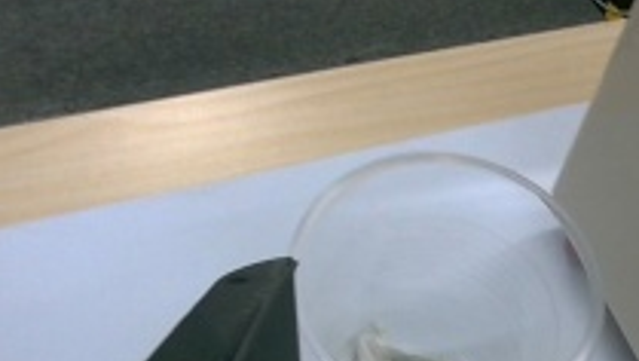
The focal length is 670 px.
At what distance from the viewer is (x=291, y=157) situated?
319 mm

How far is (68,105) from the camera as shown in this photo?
1.249 meters

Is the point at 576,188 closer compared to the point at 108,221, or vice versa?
the point at 576,188

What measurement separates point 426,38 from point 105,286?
1220 millimetres

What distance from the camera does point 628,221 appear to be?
7.72 inches

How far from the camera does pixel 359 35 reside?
138.7 centimetres

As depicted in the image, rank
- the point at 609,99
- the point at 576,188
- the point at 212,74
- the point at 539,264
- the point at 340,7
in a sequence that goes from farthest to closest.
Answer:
the point at 340,7 → the point at 212,74 → the point at 576,188 → the point at 609,99 → the point at 539,264

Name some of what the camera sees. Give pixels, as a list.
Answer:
- clear round plastic cup [444, 307]

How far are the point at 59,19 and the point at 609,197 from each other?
135.3 cm

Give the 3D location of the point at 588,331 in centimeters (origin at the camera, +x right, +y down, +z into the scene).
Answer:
(5.7, 3.2, 13.2)

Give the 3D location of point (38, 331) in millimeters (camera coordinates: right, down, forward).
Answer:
(-94, 52, 241)

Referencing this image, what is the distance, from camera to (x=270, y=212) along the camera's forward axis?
275mm

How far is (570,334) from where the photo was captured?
0.141 meters

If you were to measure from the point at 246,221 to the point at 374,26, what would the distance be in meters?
1.192

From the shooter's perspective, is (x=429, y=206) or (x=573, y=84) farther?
(x=573, y=84)

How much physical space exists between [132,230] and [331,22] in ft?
3.912

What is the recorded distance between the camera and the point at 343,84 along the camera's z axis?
35.5 cm

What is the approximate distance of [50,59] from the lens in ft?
4.340
